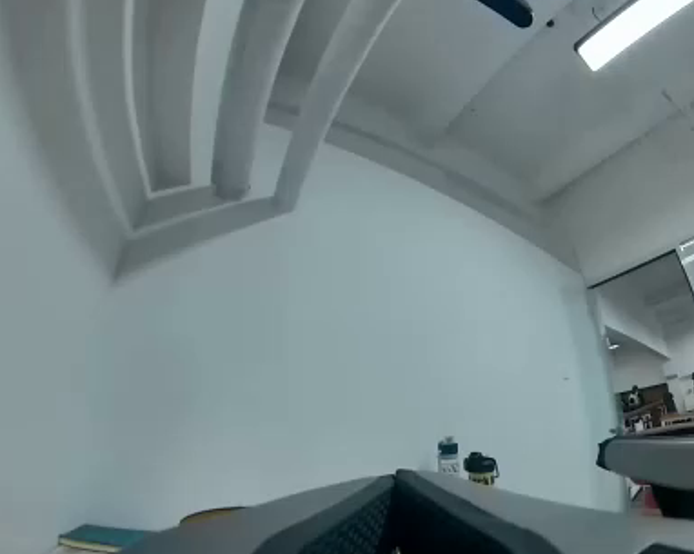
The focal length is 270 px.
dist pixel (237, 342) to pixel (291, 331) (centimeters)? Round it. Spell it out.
eighteen centimetres
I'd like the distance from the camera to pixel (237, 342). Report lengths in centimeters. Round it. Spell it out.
eighty-seven centimetres
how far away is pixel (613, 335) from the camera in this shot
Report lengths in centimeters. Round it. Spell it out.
two hundred fourteen centimetres
